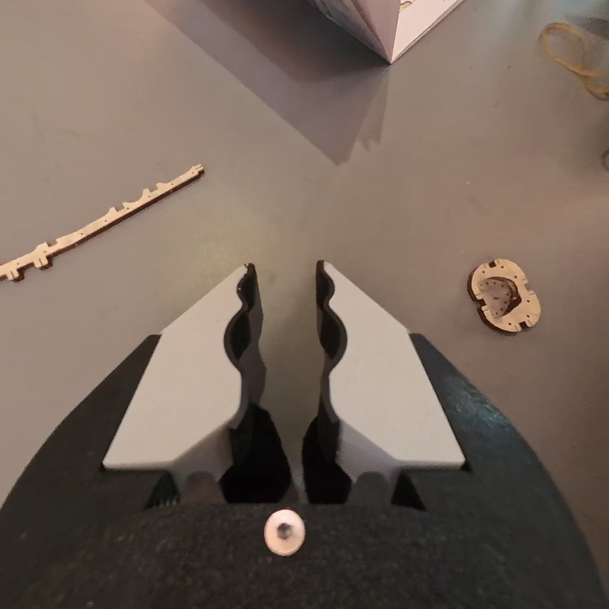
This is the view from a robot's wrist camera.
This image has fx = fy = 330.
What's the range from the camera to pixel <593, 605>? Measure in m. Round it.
0.05 meters
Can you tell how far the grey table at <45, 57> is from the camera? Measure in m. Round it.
0.17 meters
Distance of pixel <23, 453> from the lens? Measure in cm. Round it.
12 centimeters
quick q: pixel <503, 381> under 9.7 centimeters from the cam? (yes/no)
no
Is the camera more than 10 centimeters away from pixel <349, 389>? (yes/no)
no
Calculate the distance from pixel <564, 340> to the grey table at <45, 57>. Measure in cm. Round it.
30 centimeters
